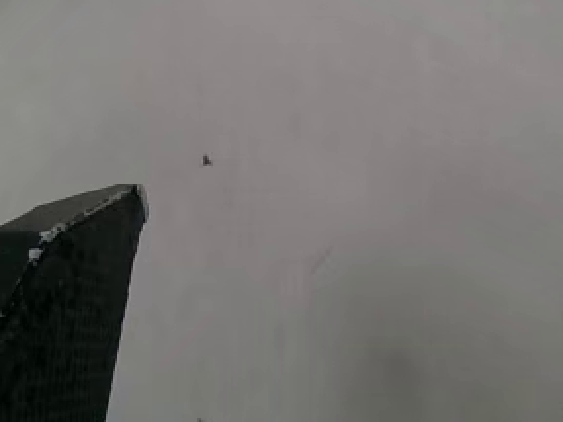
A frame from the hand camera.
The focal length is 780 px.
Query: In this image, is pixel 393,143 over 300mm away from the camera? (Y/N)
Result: N
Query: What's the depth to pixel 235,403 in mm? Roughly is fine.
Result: approximately 125mm
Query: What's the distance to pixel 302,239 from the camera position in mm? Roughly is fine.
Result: approximately 137mm
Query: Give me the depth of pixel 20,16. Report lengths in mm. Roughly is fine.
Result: approximately 133mm
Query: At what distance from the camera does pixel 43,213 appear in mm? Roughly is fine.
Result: approximately 85mm
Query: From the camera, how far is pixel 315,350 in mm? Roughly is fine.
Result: approximately 131mm
